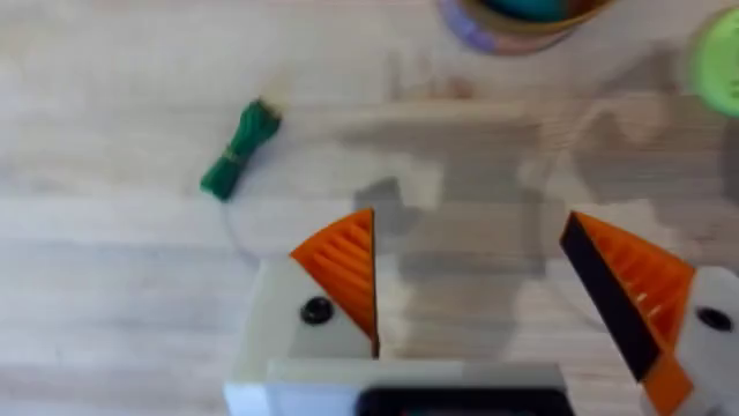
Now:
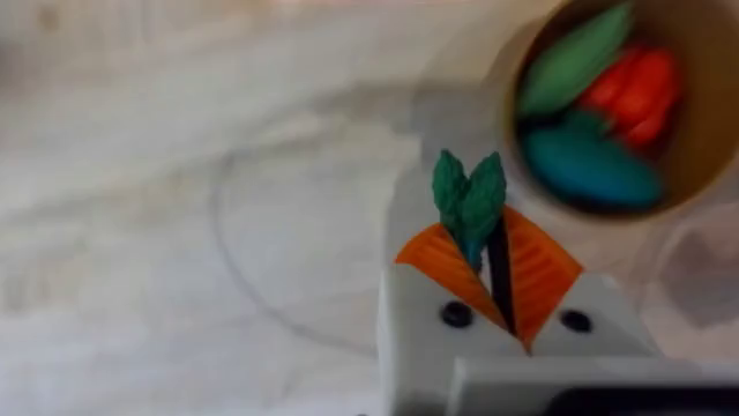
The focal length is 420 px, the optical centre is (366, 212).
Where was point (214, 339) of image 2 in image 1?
[145, 124]
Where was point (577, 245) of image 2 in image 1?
[503, 102]
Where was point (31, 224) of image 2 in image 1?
out of view
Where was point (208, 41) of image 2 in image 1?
out of view
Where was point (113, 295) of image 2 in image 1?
[58, 60]
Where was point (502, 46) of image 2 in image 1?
out of view
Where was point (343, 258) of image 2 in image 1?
[284, 69]
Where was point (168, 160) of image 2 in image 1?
out of view
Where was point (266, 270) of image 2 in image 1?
[209, 66]
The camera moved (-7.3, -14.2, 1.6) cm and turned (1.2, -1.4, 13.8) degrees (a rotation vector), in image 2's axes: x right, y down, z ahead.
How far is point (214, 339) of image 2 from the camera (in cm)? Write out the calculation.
In image 1: (145, 124)
Lens distortion: small
With the camera's turn undone = (145, 124) rotated by (-1.2, 1.4, -13.8) degrees = (145, 187)
Parallax in y = 187 − 339 = -152 px
Pixels from centre = 187 − 212 = -25 px
Depth = (focal length × move down − pixels from centre × move ahead) ÷ parallax = (420 × (-14.2) − (-25) × 1.6) ÷ (-152) = (-5964 − (-40)) ÷ (-152) = -5924 ÷ (-152) = 39.0 cm
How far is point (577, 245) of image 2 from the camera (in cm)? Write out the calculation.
In image 1: (503, 102)
Lens distortion: small
With the camera's turn undone = (503, 102) rotated by (-1.2, 1.4, -13.8) degrees = (484, 80)
Parallax in y = 80 − 245 = -165 px
Pixels from centre = 80 − 212 = -132 px
Depth = (focal length × move down − pixels from centre × move ahead) ÷ parallax = (420 × (-14.2) − (-132) × 1.6) ÷ (-165) = (-5964 − (-211.2)) ÷ (-165) = -5752.8 ÷ (-165) = 34.9 cm
